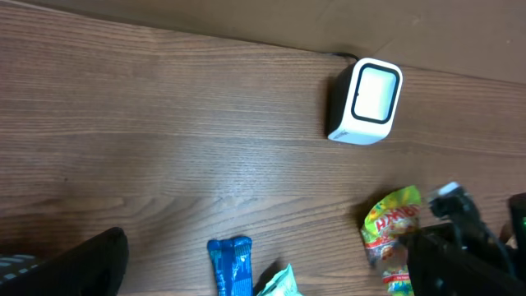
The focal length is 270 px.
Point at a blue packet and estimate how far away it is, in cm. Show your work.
Location: (228, 251)
Opposite edges: (214, 267), (251, 266)
Size in pixels = √((251 - 214)² + (267 - 266)²) = 37 px
Physical size ≈ 5.0 cm
Depth = focal length · physical size / size in pixels = 270 · 5.0 / 37 = 36.5 cm
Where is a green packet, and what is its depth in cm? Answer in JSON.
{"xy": [285, 282], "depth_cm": 36.6}
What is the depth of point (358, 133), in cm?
41.5
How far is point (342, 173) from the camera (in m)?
0.458
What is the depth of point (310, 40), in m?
0.454
